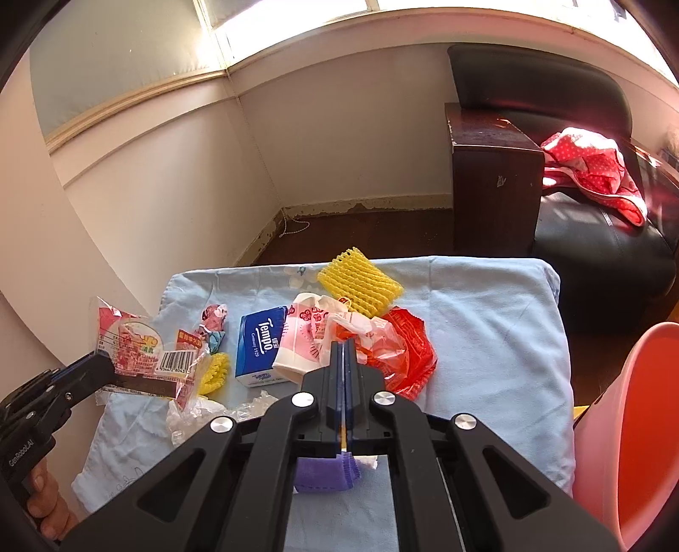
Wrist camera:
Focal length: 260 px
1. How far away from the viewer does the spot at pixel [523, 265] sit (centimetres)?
22.6 centimetres.
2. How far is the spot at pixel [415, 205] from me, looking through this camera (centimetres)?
The camera is 126.1 centimetres from the spot at pixel [415, 205].
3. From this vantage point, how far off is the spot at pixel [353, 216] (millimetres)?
Close to 1370 millimetres.
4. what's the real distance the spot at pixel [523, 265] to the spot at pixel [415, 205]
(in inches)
Around 43.8 inches, point to point.
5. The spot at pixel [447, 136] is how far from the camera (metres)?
0.951 metres, roughly.
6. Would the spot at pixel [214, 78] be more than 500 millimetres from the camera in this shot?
yep
